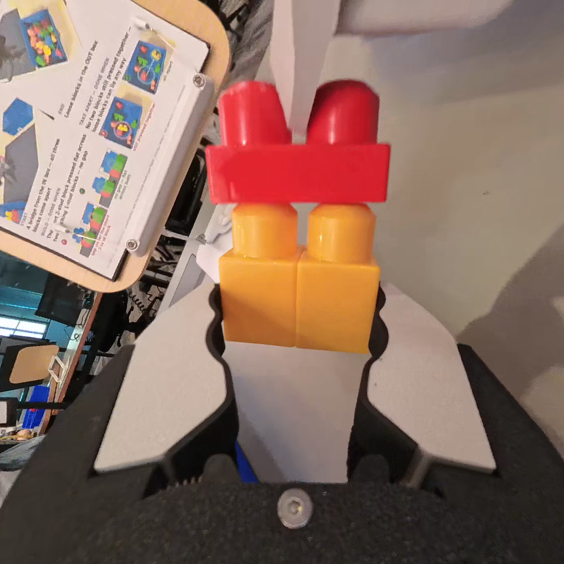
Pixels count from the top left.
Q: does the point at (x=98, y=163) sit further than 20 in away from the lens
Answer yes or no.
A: No.
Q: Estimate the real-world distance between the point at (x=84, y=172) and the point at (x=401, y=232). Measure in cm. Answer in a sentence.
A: Measured in 3D, the distance from the point at (x=84, y=172) to the point at (x=401, y=232) is 35.0 cm.
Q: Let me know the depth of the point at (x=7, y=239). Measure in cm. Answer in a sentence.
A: The distance from the camera to the point at (x=7, y=239) is 36.8 cm.
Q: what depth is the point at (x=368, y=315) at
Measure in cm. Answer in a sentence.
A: Looking through the camera, the point at (x=368, y=315) is about 11.3 cm away.
